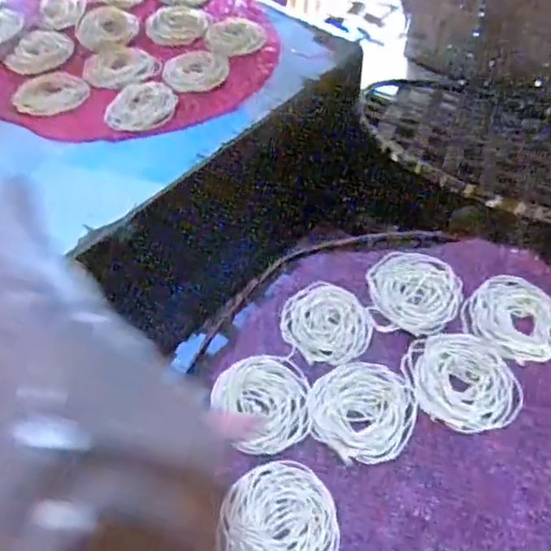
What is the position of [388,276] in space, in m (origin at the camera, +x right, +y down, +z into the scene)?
(0.095, 0.001, 0.480)

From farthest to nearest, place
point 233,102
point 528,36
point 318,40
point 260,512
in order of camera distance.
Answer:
point 528,36 → point 318,40 → point 233,102 → point 260,512

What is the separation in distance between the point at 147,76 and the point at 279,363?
1.179 feet

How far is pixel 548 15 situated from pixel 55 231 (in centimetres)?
63.7

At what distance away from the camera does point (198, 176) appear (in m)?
0.529

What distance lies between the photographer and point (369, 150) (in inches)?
22.03

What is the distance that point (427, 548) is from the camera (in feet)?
1.190

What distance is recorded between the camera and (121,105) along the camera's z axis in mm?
584

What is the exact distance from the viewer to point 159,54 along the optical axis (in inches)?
25.03

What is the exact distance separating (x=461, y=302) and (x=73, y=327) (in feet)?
1.246

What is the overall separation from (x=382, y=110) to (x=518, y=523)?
17.82 inches

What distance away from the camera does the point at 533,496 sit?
38.3 cm

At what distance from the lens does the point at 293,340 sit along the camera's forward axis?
0.448 m

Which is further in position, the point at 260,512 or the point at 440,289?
the point at 440,289

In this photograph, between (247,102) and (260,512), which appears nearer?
(260,512)

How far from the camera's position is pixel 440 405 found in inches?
16.47

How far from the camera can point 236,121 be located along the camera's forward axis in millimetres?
580

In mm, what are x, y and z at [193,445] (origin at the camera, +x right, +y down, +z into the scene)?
(-23, 48, 160)

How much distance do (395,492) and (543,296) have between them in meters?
0.208

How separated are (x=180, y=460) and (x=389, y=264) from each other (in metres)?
0.358

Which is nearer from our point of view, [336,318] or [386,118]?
[336,318]

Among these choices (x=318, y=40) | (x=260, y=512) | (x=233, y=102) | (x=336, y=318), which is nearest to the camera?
(x=260, y=512)

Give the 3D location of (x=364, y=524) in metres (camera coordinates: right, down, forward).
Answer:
(0.058, 0.162, 0.370)
